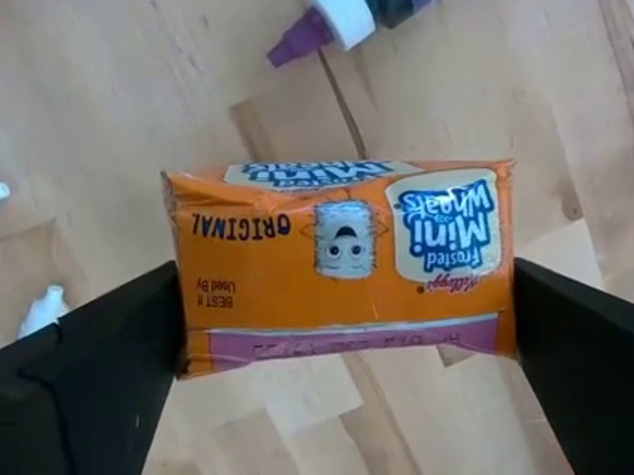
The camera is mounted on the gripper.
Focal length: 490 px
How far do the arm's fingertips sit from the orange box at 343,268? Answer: 0.023 m.
